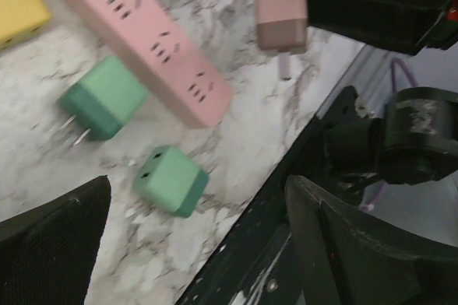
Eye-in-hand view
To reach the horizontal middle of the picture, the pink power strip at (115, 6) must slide right.
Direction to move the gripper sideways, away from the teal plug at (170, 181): right.
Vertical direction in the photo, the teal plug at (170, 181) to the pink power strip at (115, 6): up.
